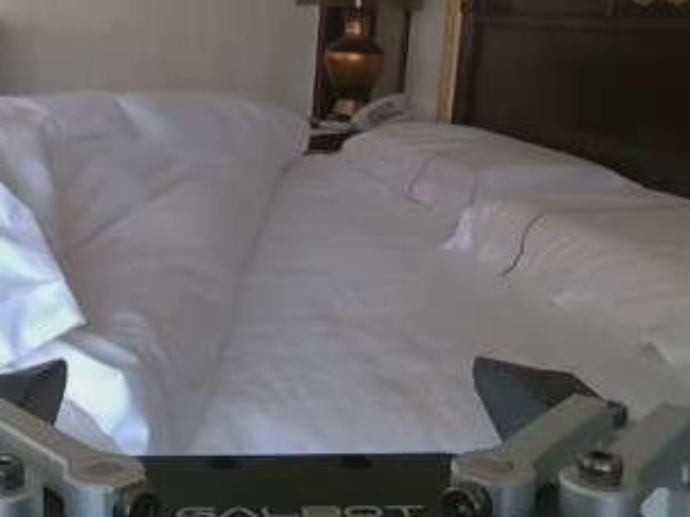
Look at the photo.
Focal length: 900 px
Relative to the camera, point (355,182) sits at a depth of 2130 mm.
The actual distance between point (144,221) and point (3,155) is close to 298 mm.
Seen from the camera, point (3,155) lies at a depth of 735 mm.
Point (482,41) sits 2584 mm from the camera.
